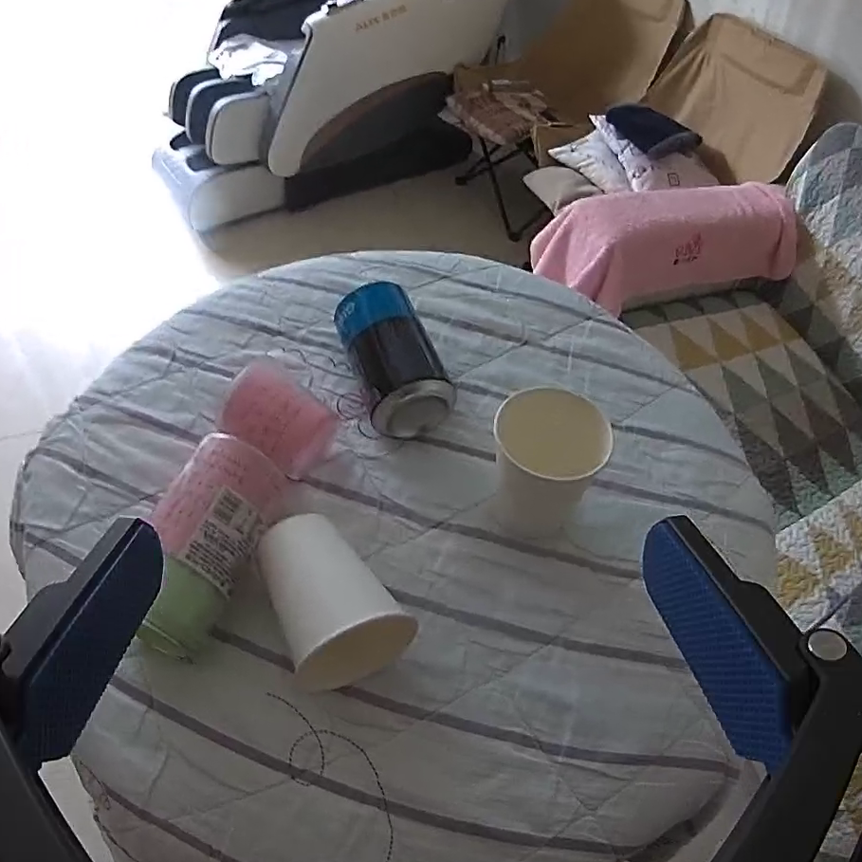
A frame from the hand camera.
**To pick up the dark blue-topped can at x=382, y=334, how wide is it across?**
Somewhere near 2.4 inches.

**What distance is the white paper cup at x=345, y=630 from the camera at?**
Looks like 10.5 inches.

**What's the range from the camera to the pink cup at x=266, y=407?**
Approximately 15.2 inches.

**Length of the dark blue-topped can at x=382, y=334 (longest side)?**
Best guess, 4.9 inches.

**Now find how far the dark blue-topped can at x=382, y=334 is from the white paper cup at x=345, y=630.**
Somewhere around 9.0 inches.

